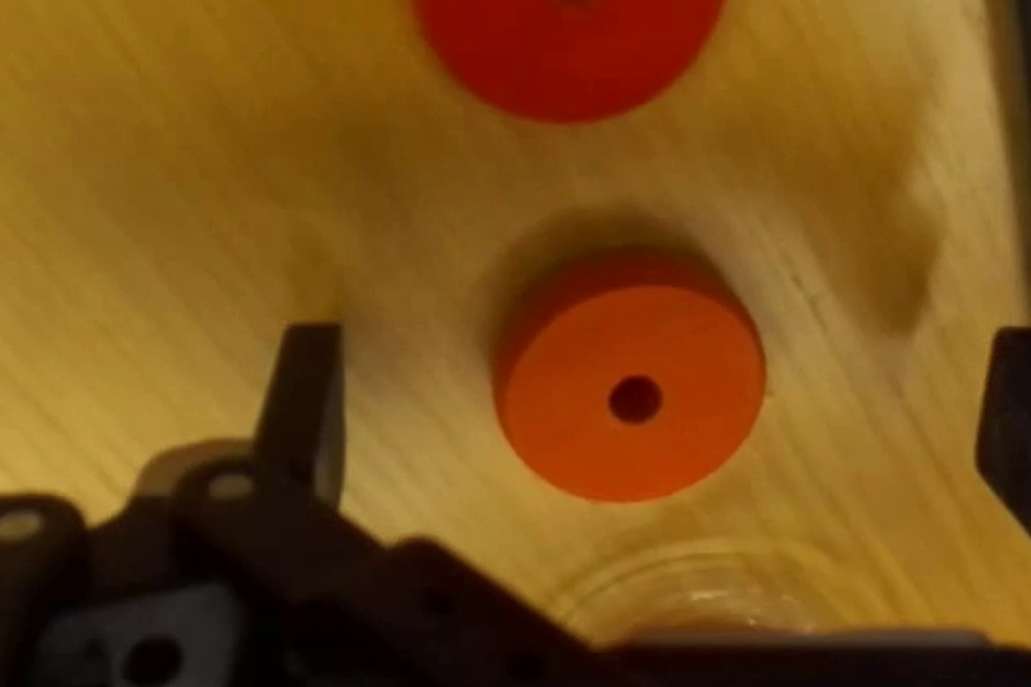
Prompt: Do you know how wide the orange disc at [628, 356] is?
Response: ~3.6 centimetres

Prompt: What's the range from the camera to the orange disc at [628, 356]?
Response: ~15.7 centimetres

